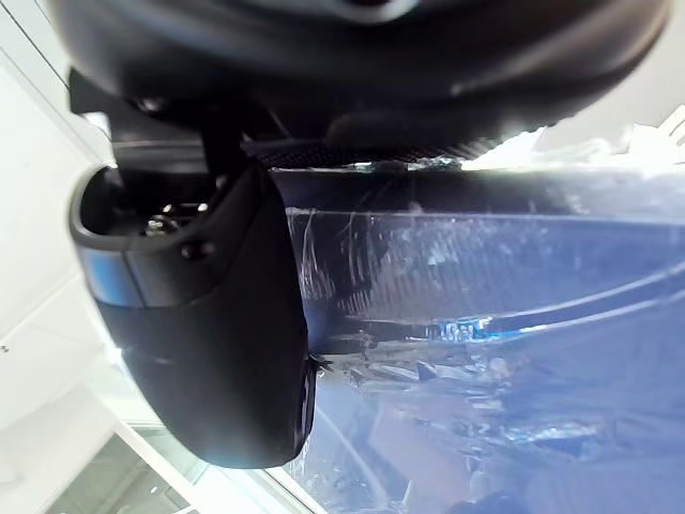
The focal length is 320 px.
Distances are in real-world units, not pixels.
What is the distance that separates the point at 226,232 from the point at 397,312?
62 mm

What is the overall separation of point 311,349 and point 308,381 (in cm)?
1.6

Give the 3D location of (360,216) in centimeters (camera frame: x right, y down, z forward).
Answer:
(0.3, -1.3, 9.5)

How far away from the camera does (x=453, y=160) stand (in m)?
0.080

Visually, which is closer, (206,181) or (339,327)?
(206,181)

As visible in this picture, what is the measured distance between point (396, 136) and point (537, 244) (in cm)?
4.8

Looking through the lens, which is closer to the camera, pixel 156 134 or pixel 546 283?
pixel 156 134

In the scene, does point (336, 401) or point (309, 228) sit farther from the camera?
point (336, 401)

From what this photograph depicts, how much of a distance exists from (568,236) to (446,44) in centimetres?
6.1

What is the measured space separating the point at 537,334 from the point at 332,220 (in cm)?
6.8

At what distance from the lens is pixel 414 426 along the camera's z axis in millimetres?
128

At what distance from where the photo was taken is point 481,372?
10.5 centimetres

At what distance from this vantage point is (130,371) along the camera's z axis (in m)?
0.063

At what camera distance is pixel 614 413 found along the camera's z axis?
101 millimetres

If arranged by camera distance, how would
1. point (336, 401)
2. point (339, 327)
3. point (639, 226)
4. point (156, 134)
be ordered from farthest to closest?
point (336, 401) → point (339, 327) → point (639, 226) → point (156, 134)

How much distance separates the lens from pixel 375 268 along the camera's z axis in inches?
3.85

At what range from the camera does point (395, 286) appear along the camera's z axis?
0.099 m

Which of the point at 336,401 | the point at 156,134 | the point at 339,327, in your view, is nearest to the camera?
the point at 156,134

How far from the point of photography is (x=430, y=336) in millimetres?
104

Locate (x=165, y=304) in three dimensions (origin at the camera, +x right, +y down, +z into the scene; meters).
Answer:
(-0.034, 0.008, 0.060)

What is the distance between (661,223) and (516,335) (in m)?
0.044

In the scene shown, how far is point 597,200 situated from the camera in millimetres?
81

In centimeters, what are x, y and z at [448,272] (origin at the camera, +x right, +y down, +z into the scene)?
(2.9, 0.3, 9.2)
